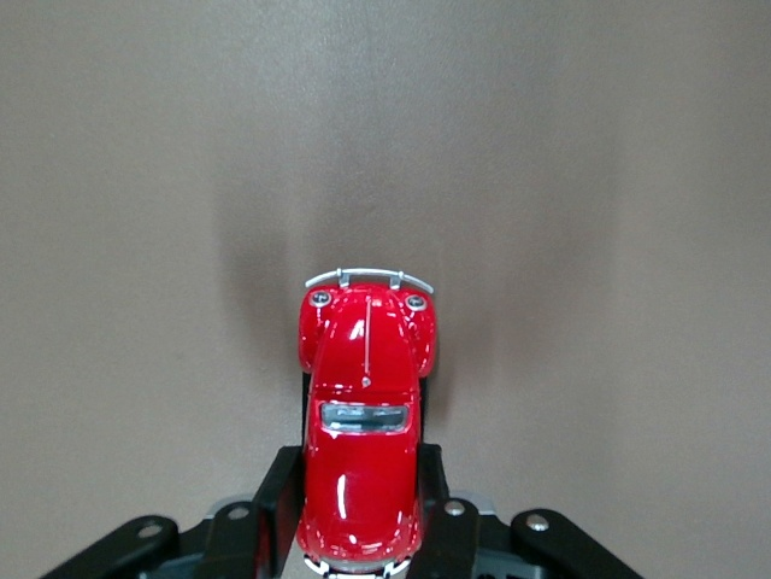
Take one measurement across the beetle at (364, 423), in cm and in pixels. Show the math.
True size: about 3.7 cm
Edge pixels: (303, 422), (422, 424)
Apparent size = sqrt((422 - 303)^2 + (424 - 422)^2) = 119 px
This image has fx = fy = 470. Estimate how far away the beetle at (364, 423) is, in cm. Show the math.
Depth = focal length * true size / apparent size = 470 * 3.7 / 119 = 14.6 cm
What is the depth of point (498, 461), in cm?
17.8
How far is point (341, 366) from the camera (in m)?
0.14
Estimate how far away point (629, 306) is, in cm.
17.0
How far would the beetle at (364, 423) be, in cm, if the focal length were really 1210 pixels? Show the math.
Depth = focal length * true size / apparent size = 1210 * 3.7 / 119 = 37.6 cm
